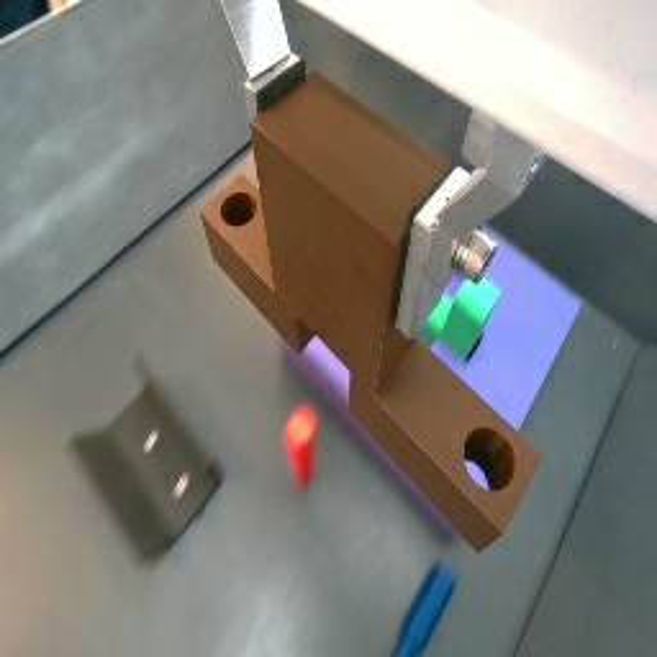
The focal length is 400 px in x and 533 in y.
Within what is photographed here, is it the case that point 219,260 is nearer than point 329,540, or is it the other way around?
point 219,260

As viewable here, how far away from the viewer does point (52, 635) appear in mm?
345

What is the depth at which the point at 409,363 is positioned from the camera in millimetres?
175

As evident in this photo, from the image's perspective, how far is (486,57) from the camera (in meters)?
0.066

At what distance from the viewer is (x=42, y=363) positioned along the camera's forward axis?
1.478ft

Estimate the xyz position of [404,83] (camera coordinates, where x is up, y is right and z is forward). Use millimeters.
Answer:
(248, 112, 538)

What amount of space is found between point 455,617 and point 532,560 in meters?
0.086

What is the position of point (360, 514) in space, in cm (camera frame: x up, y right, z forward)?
(-13.6, 3.8, 38.9)

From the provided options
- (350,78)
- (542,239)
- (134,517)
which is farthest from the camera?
(350,78)

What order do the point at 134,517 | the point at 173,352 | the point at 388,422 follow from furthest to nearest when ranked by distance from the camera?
the point at 173,352
the point at 134,517
the point at 388,422

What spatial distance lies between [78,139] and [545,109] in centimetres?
55.0

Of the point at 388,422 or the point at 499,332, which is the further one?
the point at 499,332

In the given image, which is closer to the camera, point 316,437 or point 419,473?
point 419,473

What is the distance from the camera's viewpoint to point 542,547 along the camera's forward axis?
37.7 cm

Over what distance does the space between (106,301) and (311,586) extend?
345mm

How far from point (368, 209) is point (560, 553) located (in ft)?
1.237

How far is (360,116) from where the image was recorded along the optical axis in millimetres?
130

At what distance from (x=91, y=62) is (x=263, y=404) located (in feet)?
1.238

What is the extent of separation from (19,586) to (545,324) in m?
0.541

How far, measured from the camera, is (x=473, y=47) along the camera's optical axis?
0.067 meters

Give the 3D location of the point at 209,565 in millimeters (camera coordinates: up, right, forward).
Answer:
(-166, -104, 369)

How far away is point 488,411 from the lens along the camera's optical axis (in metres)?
0.163

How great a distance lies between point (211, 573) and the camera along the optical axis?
1.202 feet
